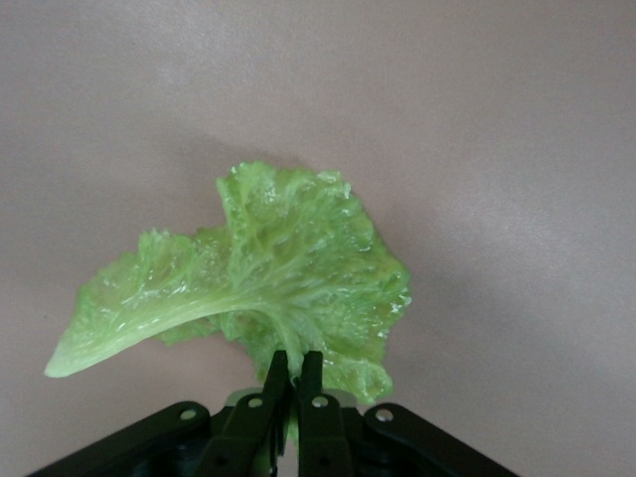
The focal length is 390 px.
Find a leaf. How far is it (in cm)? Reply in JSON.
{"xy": [267, 278], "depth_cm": 14.7}
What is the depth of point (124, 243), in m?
0.199
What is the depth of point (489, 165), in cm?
19.7
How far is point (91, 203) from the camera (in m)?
0.194
